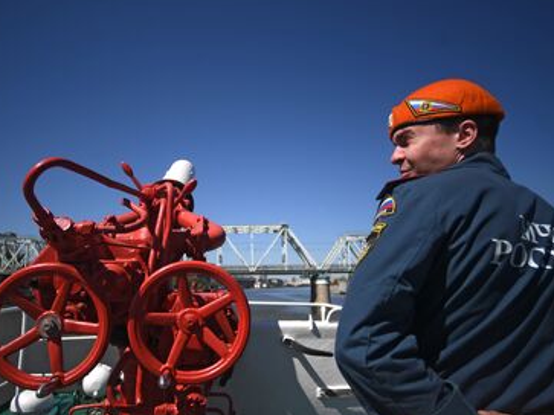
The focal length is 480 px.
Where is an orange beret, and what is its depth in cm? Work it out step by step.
Pixel: (444, 104)
Edge pixels: (391, 112), (493, 96)
Span in the image = √((493 - 391)² + (112 - 96)²) = 103 px
Actual span ≈ 23.9 cm
Depth = focal length × actual span / span in the image = 480 × 23.9 / 103 = 111.4 cm
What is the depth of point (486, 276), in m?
0.904
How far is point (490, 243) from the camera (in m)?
0.905
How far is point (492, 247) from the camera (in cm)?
90.3
